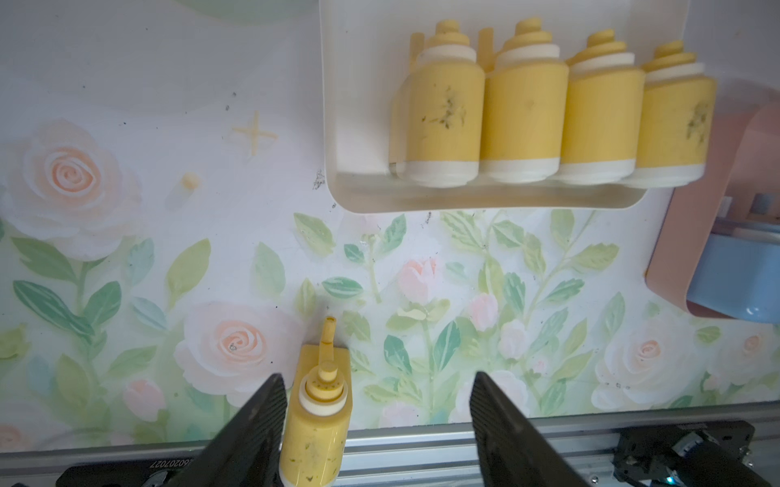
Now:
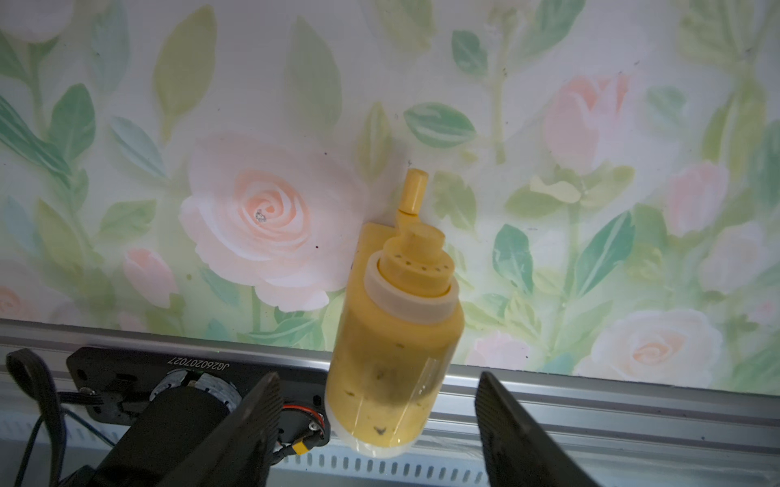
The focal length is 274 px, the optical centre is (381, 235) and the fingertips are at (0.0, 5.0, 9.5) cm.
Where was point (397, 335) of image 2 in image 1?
[314, 423]
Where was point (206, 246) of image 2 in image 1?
[191, 371]
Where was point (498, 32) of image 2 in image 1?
[367, 243]
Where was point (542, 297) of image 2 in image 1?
[418, 375]
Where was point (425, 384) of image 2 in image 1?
[333, 448]
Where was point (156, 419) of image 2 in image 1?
out of view
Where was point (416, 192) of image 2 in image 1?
[329, 331]
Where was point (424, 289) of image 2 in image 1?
[328, 397]
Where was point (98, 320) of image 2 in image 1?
[90, 441]
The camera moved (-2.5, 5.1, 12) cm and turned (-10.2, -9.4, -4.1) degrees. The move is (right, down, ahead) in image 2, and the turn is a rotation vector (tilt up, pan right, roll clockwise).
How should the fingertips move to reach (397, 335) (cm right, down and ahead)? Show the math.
In image 1: (314, 423)
Lens distortion: small
Corrected for the turn = (314, 423) rotated by (10.2, 9.4, 4.1) degrees = (354, 352)
Shift in x = 354 - 397 = -43 px
Pixels from centre = 354 - 381 = -27 px
Depth = (focal length * move right - pixels from centre * move ahead) / shift = (274 * (-2.5) - (-27) * 12) / (-43) = (-685 - (-324)) / (-43) = -361 / (-43) = 8.4 cm
Right of the camera: about 0.5 cm
Down from the camera: about 2.9 cm
Offset = (right, down, depth) - fingertips = (0.5, 2.9, 8.4) - (0.0, 5.0, 9.5) = (0.5, -2.1, -1.1) cm
If I closed now, would that point be between the fingertips? no
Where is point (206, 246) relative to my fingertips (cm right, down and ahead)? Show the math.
In image 1: (191, 371)
Lens distortion: small, but non-square pixels can throw off triangulation
Estimated depth: about 17.2 cm
Right of the camera = (x - centre x) * depth / focal length = (206 - 381) * 17.2 / 274 = -11.0 cm
Down from the camera = (y - centre y) * depth / focal length = (246 - 235) * 17.2 / 274 = 0.7 cm
Offset = (right, down, depth) - fingertips = (-11.0, 0.7, 17.2) - (0.0, 5.0, 9.5) = (-11.0, -4.3, 7.7) cm
If I closed now, would that point be between the fingertips? no
